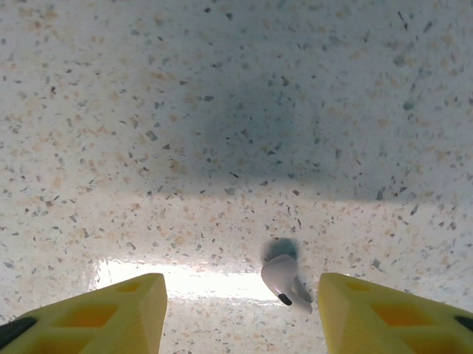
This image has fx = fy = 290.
Operator: Need depth of the pale earbud seen at <284, 279> from the camera. [cm] A rough figure will do.
Robot: approximately 12cm
Operator: what's the side-to-side gap from the fingers to the pale earbud seen at <284, 279>
[cm] A rough figure will do.
Robot: right 2cm
